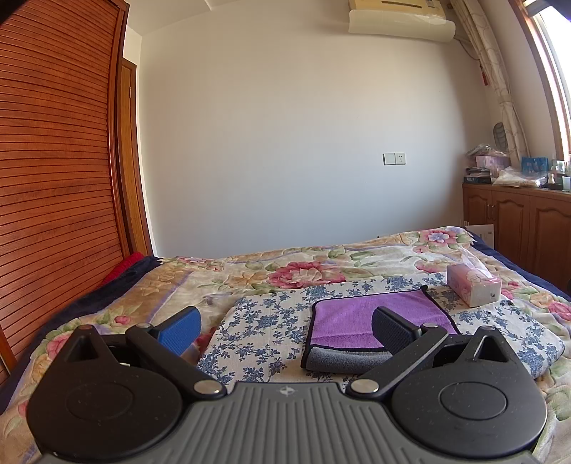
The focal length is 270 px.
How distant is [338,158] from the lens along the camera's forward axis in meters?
1.79

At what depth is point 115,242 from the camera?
2.968 ft

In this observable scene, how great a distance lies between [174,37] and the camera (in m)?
1.58

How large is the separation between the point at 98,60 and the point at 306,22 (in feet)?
5.25

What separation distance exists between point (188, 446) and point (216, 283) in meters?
0.91

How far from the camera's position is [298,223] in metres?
1.91

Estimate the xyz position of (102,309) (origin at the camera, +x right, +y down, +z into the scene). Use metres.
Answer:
(-0.527, 0.177, 0.604)

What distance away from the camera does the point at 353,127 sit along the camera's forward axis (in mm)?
1727

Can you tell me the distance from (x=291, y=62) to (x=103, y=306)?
6.299ft

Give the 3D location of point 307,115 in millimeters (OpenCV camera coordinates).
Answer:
(136, -937, 1726)

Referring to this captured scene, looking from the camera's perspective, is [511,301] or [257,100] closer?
[511,301]

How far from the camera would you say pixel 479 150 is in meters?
1.50

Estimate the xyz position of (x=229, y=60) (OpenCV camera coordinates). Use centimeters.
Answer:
(-45.4, -143.0, 163.8)

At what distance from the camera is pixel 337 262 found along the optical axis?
1009mm

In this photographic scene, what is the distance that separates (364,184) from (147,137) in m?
1.74

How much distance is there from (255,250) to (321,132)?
981mm

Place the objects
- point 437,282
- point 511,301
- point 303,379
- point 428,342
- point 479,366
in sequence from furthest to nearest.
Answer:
point 437,282, point 511,301, point 303,379, point 428,342, point 479,366

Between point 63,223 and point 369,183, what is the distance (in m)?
1.80

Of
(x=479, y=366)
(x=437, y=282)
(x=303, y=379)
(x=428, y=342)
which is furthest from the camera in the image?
(x=437, y=282)

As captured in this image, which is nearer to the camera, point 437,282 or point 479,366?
point 479,366

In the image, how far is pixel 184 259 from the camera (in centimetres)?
114.5

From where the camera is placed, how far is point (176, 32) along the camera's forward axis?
1.57 meters

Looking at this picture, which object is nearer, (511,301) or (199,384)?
(199,384)
